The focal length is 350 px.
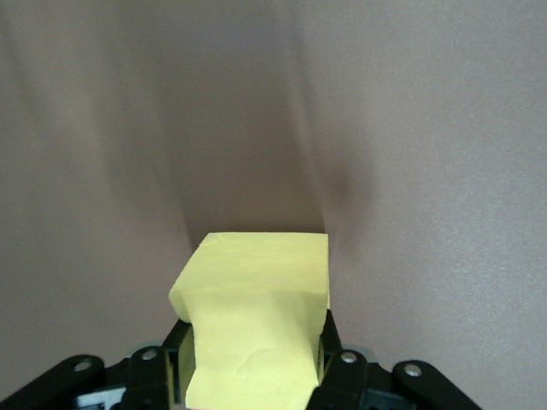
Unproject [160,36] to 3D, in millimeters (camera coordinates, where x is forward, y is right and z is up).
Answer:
(178, -58, 87)

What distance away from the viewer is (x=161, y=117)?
19.0cm

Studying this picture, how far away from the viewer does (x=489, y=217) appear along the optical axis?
0.520 ft

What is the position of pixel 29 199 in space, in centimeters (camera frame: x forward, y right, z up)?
(23.1, -16.2, 0.4)

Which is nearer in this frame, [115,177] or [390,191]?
[390,191]

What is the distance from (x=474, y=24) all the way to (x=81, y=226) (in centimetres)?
24.0

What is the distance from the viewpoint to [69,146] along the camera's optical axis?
0.693 ft

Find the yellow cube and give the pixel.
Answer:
(255, 328)

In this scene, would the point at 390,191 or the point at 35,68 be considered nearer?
the point at 390,191

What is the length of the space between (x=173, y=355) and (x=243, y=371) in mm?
30

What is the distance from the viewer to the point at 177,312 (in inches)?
5.31

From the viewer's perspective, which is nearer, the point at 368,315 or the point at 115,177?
the point at 368,315

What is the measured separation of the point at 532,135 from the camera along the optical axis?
14.6 cm

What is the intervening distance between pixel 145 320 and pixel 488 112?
9.05 inches

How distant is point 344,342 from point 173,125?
0.506ft

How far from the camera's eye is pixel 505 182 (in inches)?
6.02

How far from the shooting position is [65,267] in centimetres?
23.8

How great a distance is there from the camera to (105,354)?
0.822ft
